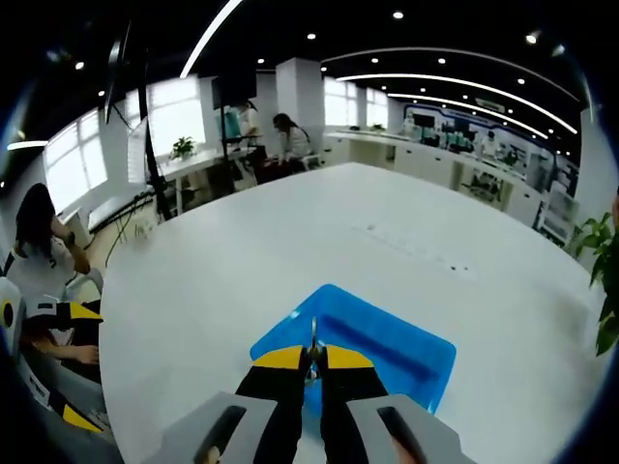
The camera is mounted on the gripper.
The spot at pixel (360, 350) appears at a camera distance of 0.208 metres.
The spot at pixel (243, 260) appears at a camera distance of 0.357 metres.
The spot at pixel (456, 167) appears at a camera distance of 1.915 metres.
